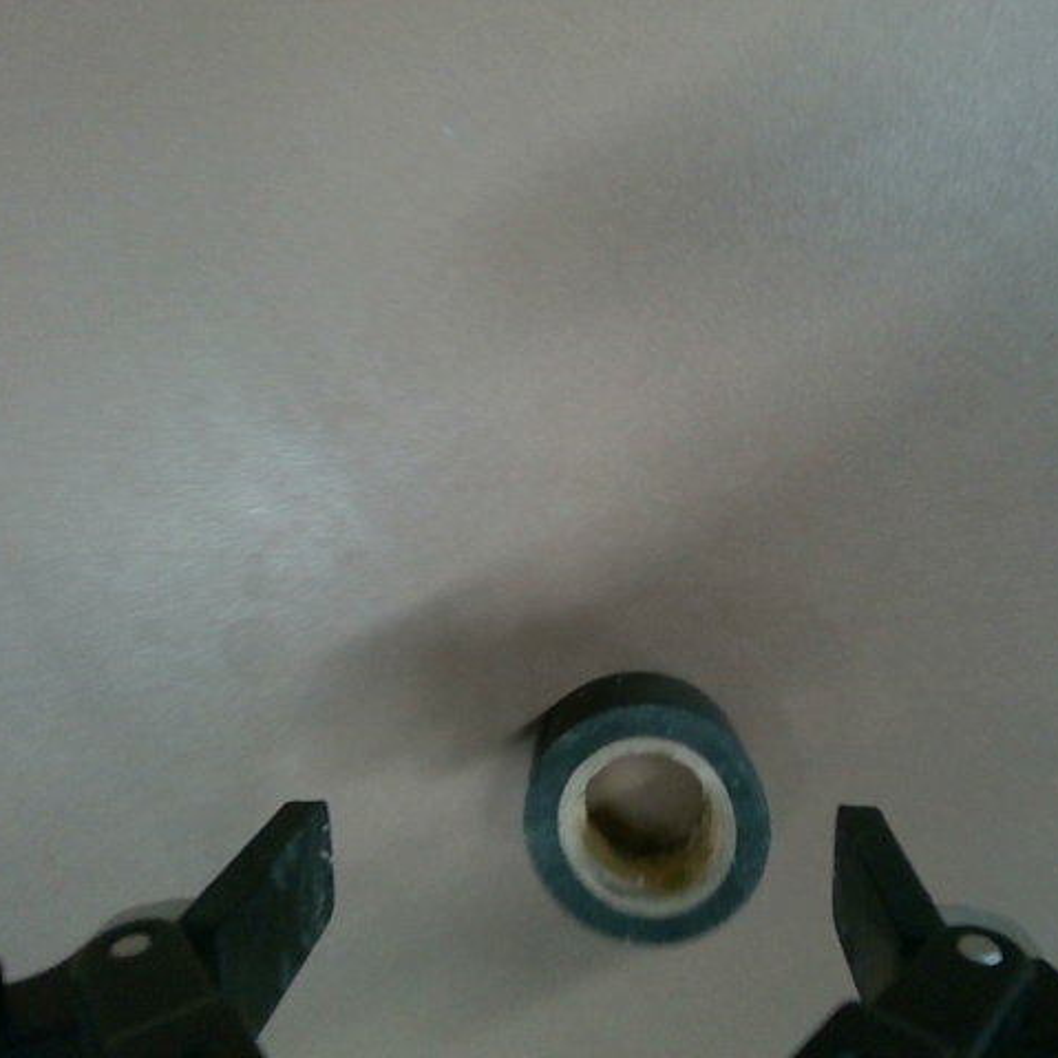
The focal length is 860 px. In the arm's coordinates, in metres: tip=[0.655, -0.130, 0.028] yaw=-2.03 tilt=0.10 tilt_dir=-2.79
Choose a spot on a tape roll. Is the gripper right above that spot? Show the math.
Tape roll: at (650, 809)
Spot straight below the gripper: (582, 830)
Offset right in the image ≈ 0.015 m
Offset up in the image ≈ -0.004 m
Image right, in the arm's axes = (cos(yaw), sin(yaw)) = (cos(-2.03), sin(-2.03)) = (-0.443, -0.896)
Image up, in the arm's axes = (-sin(yaw), cos(yaw)) = (0.896, -0.443)
Move = offset right * image right + offset up * image up = 0.015 * (-0.443, -0.896) + (-0.004) * (0.896, -0.443) = (-0.010, -0.012) m
New position = tip + move = (0.655, -0.130) + (-0.010, -0.012) = (0.645, -0.142) m
Length of the move = sqrt((-0.010)^2 + (-0.012)^2) = 0.016 m
Lined up (within 0.02 m)? 0.016 < 0.02, so yes
